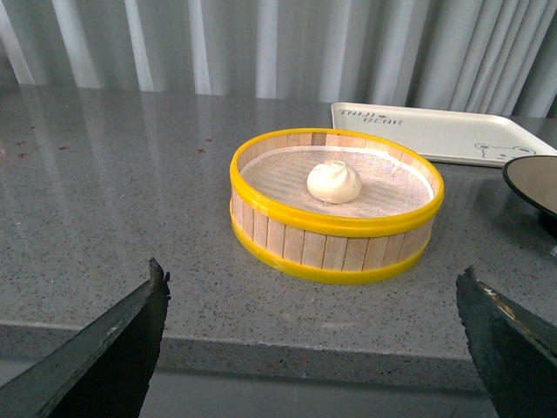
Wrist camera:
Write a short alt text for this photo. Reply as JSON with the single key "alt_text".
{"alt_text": "A white bun in a round yellow-rimmed basket on a speckled grey countertop, with a cream tray behind it and a dark gripper in front."}
So how far away from us is the surface at (132, 123) in this picture? (Unit: centimeters) Round it.
63
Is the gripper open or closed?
The gripper is open, with its two fingers spread apart.
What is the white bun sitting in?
a round basket with yellow rims
camera to the yellow-rimmed wooden steamer basket at pixel (335, 248) distance pls
(Unit: centimeters) Round it.
28
How far into the scene is the surface at (488, 42), counting from the camera? (Unit: centimeters) Round it.
71
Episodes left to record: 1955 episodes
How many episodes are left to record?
There are 1955 episodes left to record.
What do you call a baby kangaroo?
a joey
What is the distance between the camera and the white pleated bun at pixel (334, 182)? (Unit: centimeters) Round it.
35
